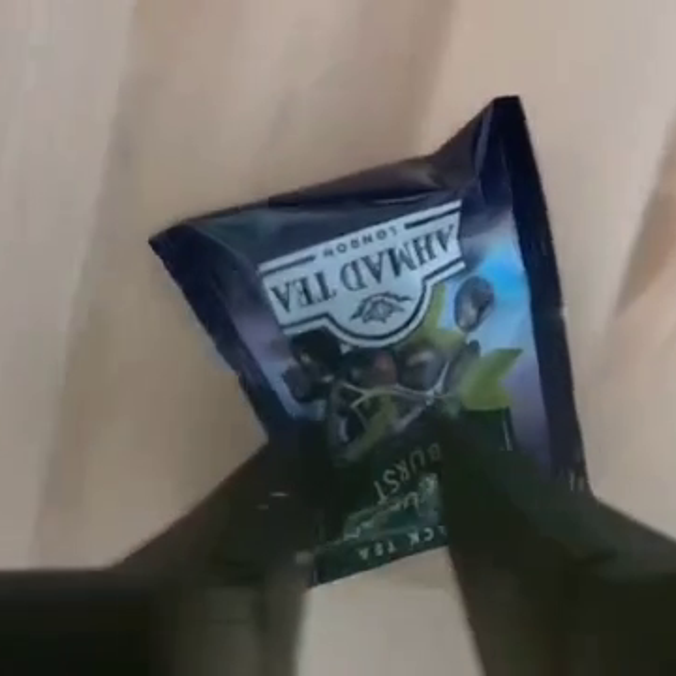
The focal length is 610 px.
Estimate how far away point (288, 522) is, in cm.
6.9
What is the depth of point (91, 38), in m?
0.096
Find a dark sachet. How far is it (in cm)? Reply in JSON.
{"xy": [368, 282], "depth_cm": 8.4}
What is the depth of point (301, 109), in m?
0.099
